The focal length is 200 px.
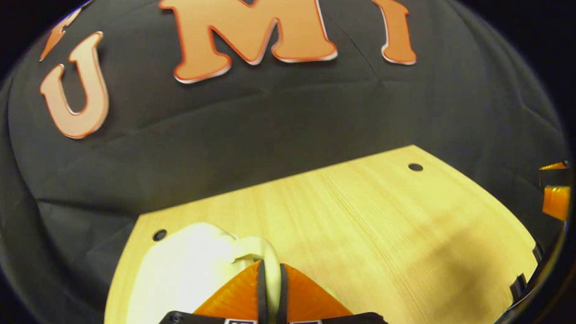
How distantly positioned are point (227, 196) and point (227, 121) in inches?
10.63

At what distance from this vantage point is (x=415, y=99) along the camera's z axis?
598mm

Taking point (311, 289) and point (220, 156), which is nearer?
point (311, 289)

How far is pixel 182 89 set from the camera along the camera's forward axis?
38.4 centimetres

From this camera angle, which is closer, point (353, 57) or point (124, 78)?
point (124, 78)

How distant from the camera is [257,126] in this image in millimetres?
494

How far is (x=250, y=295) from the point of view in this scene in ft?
0.27

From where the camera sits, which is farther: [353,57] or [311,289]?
[353,57]

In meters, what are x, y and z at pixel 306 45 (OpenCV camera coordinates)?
(0.050, -0.325, 0.405)

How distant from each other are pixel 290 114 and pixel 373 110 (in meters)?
0.28

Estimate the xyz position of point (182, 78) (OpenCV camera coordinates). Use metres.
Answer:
(-0.229, -0.222, 0.363)

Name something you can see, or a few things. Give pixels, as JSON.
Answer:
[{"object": "suitcase lid", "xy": [188, 269]}, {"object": "desk", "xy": [372, 231]}]

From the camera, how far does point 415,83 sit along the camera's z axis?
56.1 centimetres

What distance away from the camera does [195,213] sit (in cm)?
53.8

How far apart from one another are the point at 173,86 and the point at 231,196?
1.302 feet

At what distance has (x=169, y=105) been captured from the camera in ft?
1.29

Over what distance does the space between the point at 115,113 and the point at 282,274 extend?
56.1 cm

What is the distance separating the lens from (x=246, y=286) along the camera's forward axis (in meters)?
0.09
